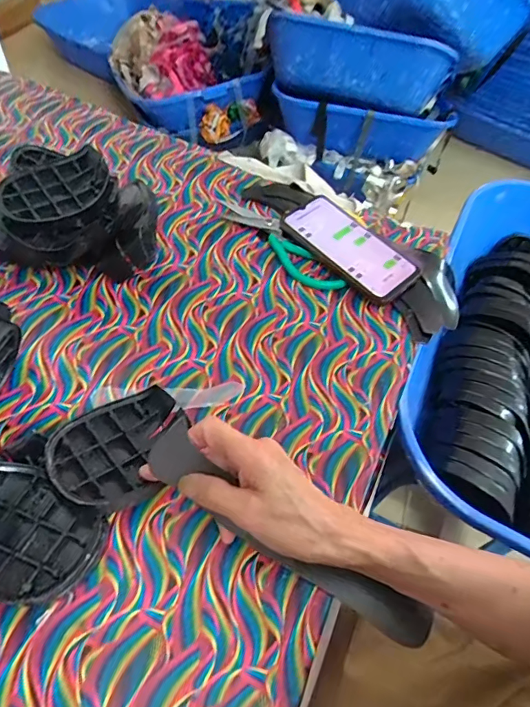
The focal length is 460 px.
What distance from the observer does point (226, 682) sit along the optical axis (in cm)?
31.4

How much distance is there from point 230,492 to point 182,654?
4.55 inches

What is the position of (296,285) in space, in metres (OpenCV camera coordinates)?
(0.036, -0.077, 0.528)

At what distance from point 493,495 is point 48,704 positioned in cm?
49.6

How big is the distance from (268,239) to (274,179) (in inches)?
4.75

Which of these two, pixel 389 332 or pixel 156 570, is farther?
pixel 389 332

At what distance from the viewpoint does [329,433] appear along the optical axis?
0.428 meters

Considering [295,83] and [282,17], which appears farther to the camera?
[295,83]

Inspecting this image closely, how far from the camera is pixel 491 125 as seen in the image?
2403 millimetres

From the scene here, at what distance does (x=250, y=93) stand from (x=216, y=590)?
5.838ft

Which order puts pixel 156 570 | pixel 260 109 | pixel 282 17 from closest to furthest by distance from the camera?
pixel 156 570
pixel 282 17
pixel 260 109

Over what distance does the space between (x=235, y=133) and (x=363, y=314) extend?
149.0 cm

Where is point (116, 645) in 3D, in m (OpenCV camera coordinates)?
(-0.102, 0.201, 0.320)

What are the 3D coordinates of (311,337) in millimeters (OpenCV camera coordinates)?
(49, -16, 491)

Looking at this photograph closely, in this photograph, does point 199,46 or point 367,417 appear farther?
point 199,46

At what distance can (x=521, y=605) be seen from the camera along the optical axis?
34.5 centimetres

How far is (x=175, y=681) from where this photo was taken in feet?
1.025

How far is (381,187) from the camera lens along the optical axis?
1692 millimetres

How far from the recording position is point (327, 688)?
393 mm

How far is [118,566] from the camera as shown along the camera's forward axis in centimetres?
34.8

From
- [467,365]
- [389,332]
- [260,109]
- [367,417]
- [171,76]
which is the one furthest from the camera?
[260,109]

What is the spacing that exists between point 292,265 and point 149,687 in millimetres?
411

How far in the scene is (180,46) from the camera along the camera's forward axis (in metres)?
1.683
